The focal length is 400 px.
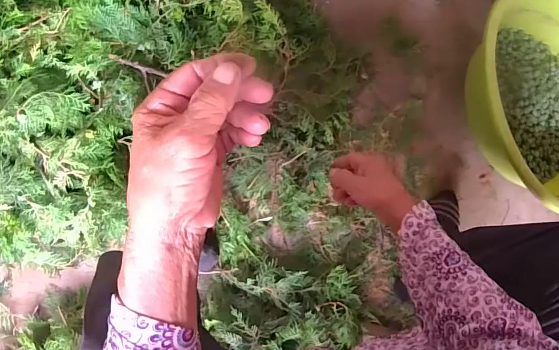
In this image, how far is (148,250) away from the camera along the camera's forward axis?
0.22m

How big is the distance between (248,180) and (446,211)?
1.295 ft

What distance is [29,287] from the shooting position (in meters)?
0.67

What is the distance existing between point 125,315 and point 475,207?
0.74 meters

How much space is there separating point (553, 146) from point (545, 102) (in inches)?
4.05

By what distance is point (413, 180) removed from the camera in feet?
2.49

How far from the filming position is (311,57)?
2.342ft

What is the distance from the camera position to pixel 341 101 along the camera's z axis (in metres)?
0.73

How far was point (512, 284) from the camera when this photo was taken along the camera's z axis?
1.430 ft

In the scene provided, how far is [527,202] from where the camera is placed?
2.569 ft

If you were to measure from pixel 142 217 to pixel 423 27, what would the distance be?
762 mm

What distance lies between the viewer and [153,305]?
0.24 m

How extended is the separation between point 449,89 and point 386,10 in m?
0.21

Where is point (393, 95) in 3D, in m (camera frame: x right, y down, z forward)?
(0.229, -0.160, 0.771)

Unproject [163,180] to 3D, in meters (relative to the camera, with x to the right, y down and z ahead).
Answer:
(-0.063, 0.003, 0.212)

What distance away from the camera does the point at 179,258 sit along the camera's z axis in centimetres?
23.6

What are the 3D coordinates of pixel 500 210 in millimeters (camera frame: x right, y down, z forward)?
(483, 74, 776)
